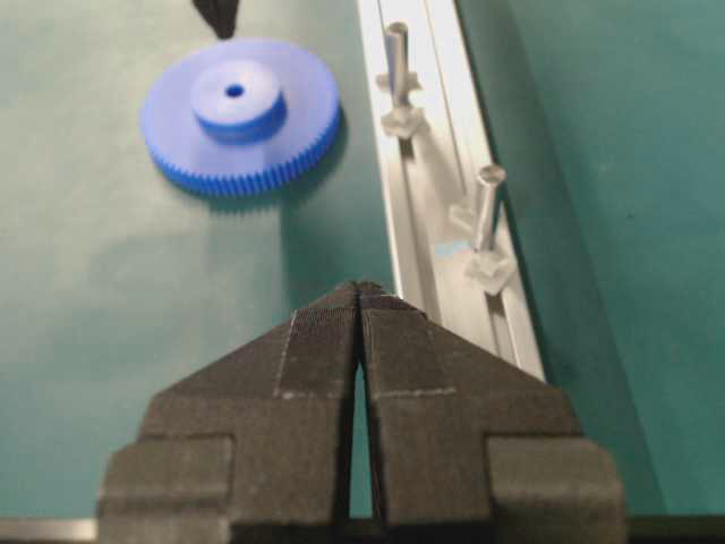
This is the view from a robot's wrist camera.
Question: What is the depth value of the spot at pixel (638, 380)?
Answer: Roughly 34.9 cm.

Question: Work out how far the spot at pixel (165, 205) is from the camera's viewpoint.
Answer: The depth is 43.0 cm.

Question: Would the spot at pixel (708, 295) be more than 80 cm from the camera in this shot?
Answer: Nope

